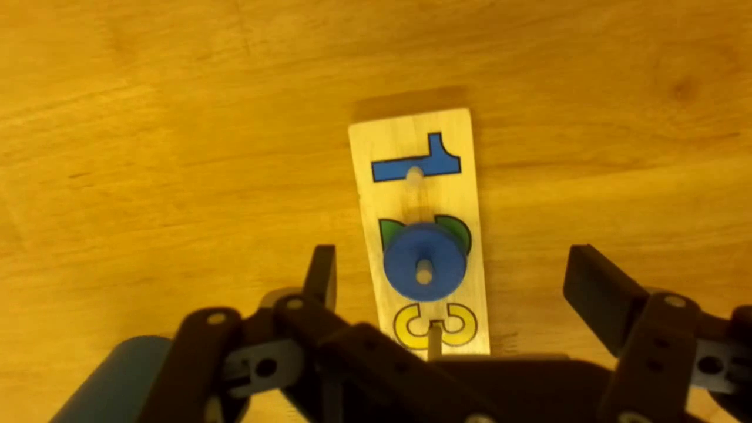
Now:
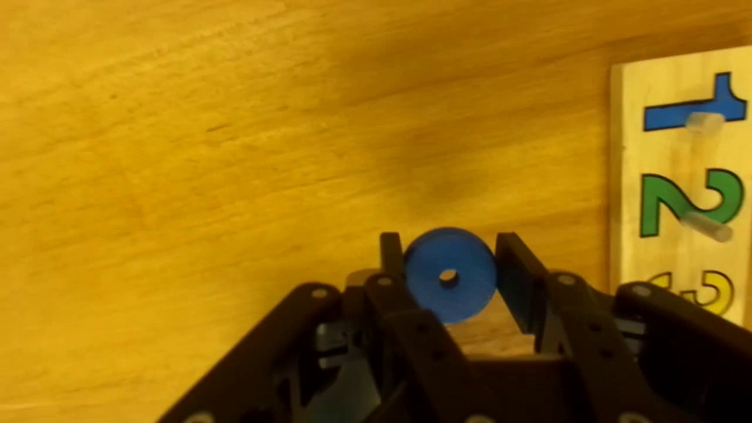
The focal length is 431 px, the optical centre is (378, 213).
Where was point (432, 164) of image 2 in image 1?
[255, 220]
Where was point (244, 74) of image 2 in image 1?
[97, 133]
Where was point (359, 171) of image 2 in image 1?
[195, 221]
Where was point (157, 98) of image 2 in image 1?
[27, 147]
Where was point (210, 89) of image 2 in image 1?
[70, 143]
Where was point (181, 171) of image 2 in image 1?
[50, 208]
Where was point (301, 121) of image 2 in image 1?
[145, 176]
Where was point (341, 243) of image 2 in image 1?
[183, 278]
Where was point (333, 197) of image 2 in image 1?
[175, 240]
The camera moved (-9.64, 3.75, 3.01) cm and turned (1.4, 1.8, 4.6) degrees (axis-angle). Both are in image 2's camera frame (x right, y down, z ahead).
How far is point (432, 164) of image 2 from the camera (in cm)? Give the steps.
Same point in image 1: (255, 220)
Lens distortion: small
With the camera's turn undone = (255, 220) rotated by (-1.4, -1.8, -4.6) degrees = (242, 241)
Disparity in x = 242 - 432 = -190 px
Pixels from centre = 242 - 378 = -136 px
Depth = (focal length * move right - pixels from centre * move ahead) / disparity = (431 * (-9.64) - (-136) * 3.01) / (-190) = (-4154.84 - (-409.36)) / (-190) = -3745.48 / (-190) = 19.7 cm
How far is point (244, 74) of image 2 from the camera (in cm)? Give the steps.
Same point in image 1: (97, 133)
Lens distortion: small
With the camera's turn undone = (97, 133) rotated by (-1.4, -1.8, -4.6) degrees = (73, 166)
Disparity in x = 73 - 244 = -171 px
Pixels from centre = 73 - 378 = -305 px
Depth = (focal length * move right - pixels from centre * move ahead) / disparity = (431 * (-9.64) - (-305) * 3.01) / (-171) = (-4154.84 - (-918.05)) / (-171) = -3236.79 / (-171) = 18.9 cm
